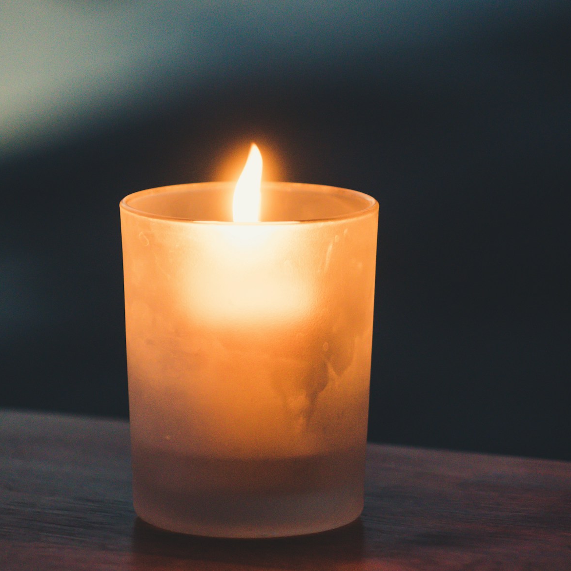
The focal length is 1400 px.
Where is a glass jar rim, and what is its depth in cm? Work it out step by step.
Pixel: (266, 185)
Endpoints: (120, 202), (378, 204)
Size in pixels = √((378 - 120)² + (204 - 202)²) = 258 px
Actual size ≈ 5.8 cm
Distance = focal length × actual size / size in pixels = 1400 × 5.8 / 258 = 31.5 cm
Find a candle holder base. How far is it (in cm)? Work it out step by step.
Pixel: (247, 494)
Endpoints: (133, 494), (361, 492)
Size in pixels = √((361 - 133)² + (494 - 492)²) = 228 px
Actual size ≈ 4.8 cm
Distance = focal length × actual size / size in pixels = 1400 × 4.8 / 228 = 29.5 cm
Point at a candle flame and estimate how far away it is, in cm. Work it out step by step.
Pixel: (248, 188)
Endpoints: (243, 220), (255, 145)
Size in pixels = √((255 - 243)² + (220 - 145)²) = 76 px
Actual size ≈ 1.7 cm
Distance = focal length × actual size / size in pixels = 1400 × 1.7 / 76 = 31.3 cm
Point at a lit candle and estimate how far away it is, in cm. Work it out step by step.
Pixel: (249, 354)
Endpoints: (246, 536), (252, 148)
Size in pixels = √((252 - 246)² + (536 - 148)²) = 388 px
Actual size ≈ 8.1 cm
Distance = focal length × actual size / size in pixels = 1400 × 8.1 / 388 = 29.2 cm
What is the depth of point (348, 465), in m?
0.30
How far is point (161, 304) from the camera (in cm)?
29.4
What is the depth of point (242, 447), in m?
0.29
